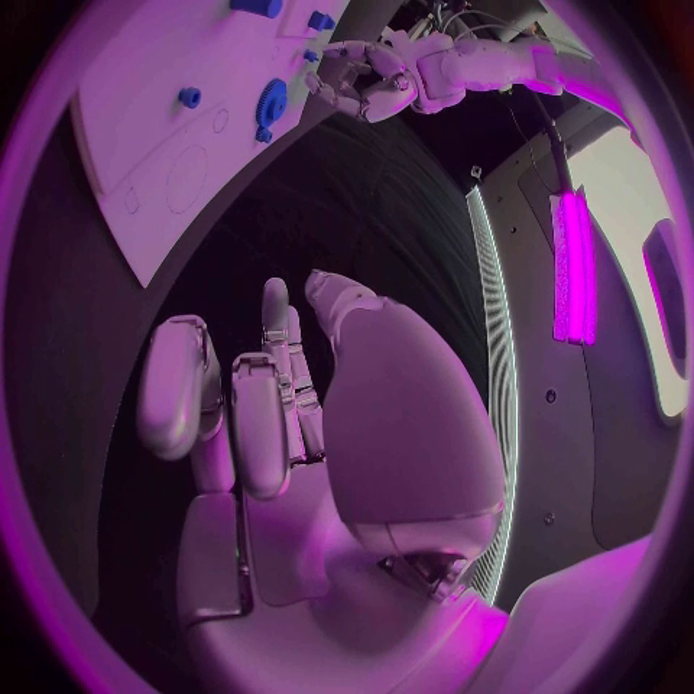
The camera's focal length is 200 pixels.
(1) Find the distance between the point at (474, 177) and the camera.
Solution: 227.5 cm
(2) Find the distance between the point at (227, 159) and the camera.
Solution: 18.8 cm
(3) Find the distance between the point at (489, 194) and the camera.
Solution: 210.4 cm
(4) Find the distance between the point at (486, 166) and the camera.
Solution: 205.6 cm
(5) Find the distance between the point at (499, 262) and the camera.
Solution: 183.4 cm
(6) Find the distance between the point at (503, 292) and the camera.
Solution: 170.2 cm
